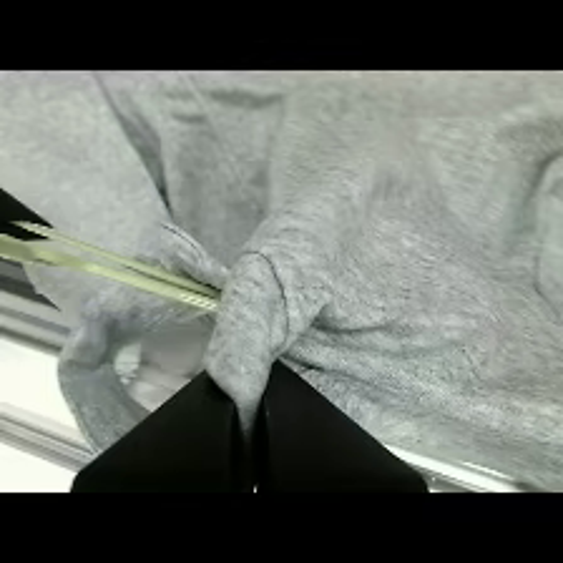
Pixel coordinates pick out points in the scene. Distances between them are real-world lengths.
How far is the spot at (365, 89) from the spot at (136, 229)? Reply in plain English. Close to 213 mm.
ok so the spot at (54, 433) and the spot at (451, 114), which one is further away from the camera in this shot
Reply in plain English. The spot at (54, 433) is deeper.
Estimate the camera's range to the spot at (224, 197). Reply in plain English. Somewhere near 469 mm.
